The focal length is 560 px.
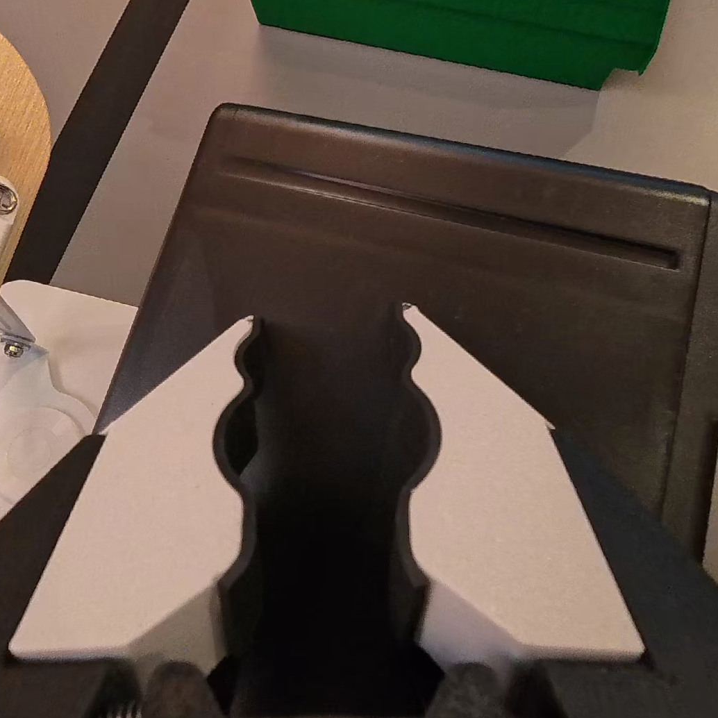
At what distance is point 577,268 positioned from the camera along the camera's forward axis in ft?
0.519

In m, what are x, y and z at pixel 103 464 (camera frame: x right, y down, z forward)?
(-0.040, 0.017, 0.084)

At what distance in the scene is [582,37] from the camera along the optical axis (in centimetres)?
38.0

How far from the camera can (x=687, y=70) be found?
1.400 ft

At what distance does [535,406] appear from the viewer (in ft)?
0.486

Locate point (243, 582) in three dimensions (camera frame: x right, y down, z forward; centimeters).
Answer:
(-1.5, 2.9, 7.0)

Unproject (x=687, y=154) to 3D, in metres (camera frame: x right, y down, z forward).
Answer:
(0.226, -0.141, 0.409)

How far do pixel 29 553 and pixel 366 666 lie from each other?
0.293ft

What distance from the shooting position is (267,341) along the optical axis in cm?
15.5

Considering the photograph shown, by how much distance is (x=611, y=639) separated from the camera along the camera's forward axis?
0.209 feet

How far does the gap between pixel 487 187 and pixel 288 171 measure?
0.059 m

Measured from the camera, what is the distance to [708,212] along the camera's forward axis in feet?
0.529

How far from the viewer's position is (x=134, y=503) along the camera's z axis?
0.078 meters

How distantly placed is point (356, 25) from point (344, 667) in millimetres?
430

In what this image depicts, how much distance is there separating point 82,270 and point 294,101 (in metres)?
0.202

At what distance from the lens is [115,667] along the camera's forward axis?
59mm
